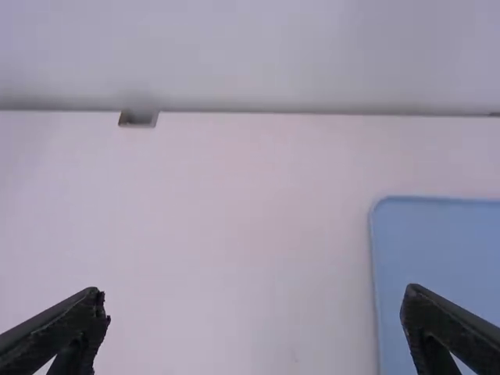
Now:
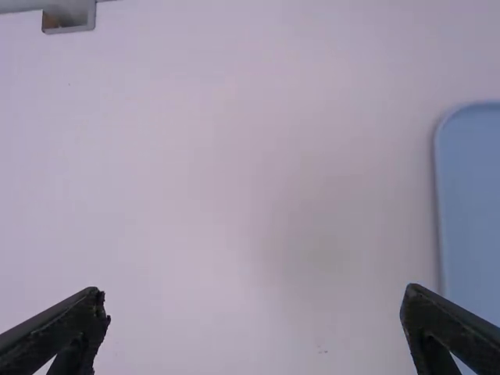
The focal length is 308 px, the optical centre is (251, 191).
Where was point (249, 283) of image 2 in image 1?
[243, 306]
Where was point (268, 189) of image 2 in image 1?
[261, 240]
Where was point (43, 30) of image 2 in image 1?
[118, 125]
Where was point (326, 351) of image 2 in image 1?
[296, 361]
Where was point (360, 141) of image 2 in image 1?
[324, 214]
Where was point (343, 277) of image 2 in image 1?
[310, 305]
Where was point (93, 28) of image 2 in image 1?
[154, 127]
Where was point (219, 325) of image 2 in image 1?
[218, 337]
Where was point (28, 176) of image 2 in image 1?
[87, 218]
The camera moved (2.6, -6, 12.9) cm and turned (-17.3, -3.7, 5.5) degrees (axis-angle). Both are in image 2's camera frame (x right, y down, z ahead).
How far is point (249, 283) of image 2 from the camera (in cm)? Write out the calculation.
In image 1: (243, 306)
Lens distortion: small
With the camera's turn undone = (243, 306) rotated by (17.3, 3.7, -5.5) degrees = (269, 208)
Disparity in y = 208 − 283 = -75 px
Pixels from centre = 208 − 191 = 17 px
Depth = (focal length × move down − pixels from centre × move ahead) ÷ disparity = (308 × (-6) − 17 × 12.9) ÷ (-75) = (-1848 − 219.3) ÷ (-75) = -2067.3 ÷ (-75) = 27.6 cm
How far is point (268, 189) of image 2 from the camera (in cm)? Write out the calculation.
In image 1: (261, 240)
Lens distortion: small
With the camera's turn undone = (261, 240) rotated by (17.3, 3.7, -5.5) degrees = (281, 144)
Disparity in y = 144 − 189 = -45 px
Pixels from centre = 144 − 191 = -47 px
Depth = (focal length × move down − pixels from centre × move ahead) ÷ disparity = (308 × (-6) − (-47) × 12.9) ÷ (-45) = (-1848 − (-606.3)) ÷ (-45) = -1241.7 ÷ (-45) = 27.6 cm
